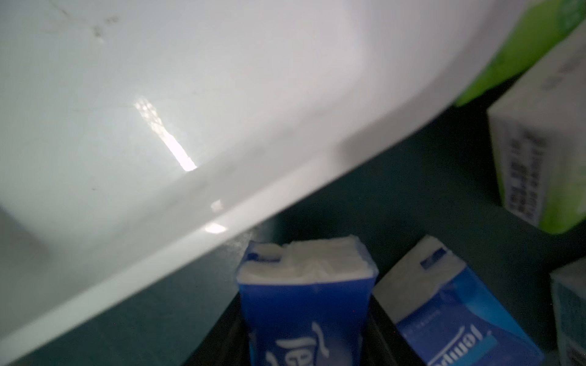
Work out how far point (209, 28) is from the camera's viewpoint. Round it. Say it as you would aloud.
=> Nine centimetres
Would you say point (123, 16) sits under 19 centimetres away from the camera?
=> Yes
From where this photo was taken, how far away is point (442, 188)? Round it. Say it as you would aloud.
=> Eleven centimetres
From the camera, how far is point (221, 262)? Round it. Say it as you would aloud.
=> Twelve centimetres
If I'm looking through this camera, how far away is point (96, 162)? Round it. Say it as you would aloud.
=> Ten centimetres
Can you tell me whether point (117, 315) or point (93, 148) is closer to the camera?
=> Point (93, 148)
What's the 3D distance point (442, 188) to point (123, 16)? Round it. Say it as you would aloud.
=> Seventeen centimetres
